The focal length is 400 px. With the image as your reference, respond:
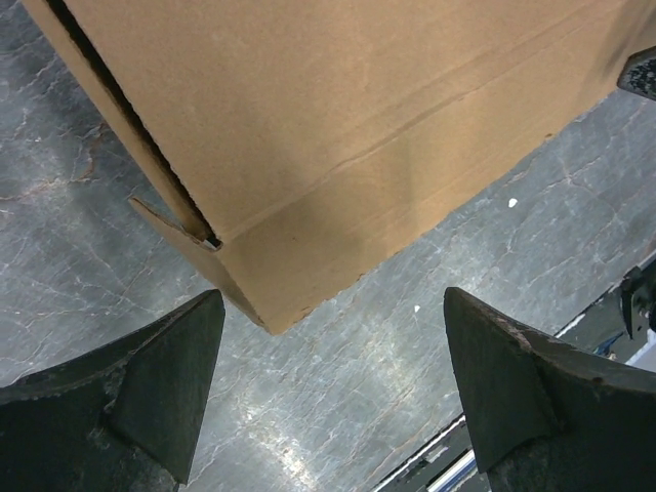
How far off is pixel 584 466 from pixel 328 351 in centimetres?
18.3

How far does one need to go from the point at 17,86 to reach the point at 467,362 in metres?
0.179

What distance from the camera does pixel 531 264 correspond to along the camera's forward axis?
11.94 inches

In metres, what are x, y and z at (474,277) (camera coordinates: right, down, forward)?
(0.097, 0.022, 0.278)

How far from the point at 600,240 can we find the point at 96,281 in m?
0.366

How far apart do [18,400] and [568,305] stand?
0.381m

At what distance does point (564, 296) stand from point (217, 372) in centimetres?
28.6

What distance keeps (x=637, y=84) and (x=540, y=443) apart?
0.542 ft

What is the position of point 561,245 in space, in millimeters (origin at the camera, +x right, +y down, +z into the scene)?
(178, 0, 312)

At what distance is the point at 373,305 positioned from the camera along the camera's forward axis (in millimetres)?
246

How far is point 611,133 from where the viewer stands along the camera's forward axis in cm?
29.6

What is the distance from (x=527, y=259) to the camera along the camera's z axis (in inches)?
11.77

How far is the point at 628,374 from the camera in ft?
0.231

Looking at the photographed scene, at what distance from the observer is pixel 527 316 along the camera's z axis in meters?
0.322

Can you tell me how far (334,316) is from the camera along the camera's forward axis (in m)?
0.235

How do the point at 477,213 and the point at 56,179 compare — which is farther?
the point at 477,213

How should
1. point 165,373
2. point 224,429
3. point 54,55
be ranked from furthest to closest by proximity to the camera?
point 224,429, point 54,55, point 165,373

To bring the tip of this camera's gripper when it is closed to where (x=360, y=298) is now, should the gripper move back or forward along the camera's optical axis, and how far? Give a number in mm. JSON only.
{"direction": "forward", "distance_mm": 91}

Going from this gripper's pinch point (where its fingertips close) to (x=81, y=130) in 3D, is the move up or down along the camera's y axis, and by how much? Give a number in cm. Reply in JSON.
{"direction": "up", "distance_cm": 6.3}

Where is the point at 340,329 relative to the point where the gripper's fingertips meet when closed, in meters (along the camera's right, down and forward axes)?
(0.006, 0.031, 0.091)

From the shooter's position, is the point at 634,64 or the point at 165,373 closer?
the point at 165,373

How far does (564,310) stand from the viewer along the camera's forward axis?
1.128ft

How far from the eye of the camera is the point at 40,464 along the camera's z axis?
6.0 cm

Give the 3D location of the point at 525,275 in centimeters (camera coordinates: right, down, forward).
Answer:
(14.5, 2.3, 30.3)

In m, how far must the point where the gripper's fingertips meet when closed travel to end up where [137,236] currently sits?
0.090

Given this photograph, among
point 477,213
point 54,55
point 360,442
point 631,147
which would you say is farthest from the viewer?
point 631,147

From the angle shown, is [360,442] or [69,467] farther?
[360,442]
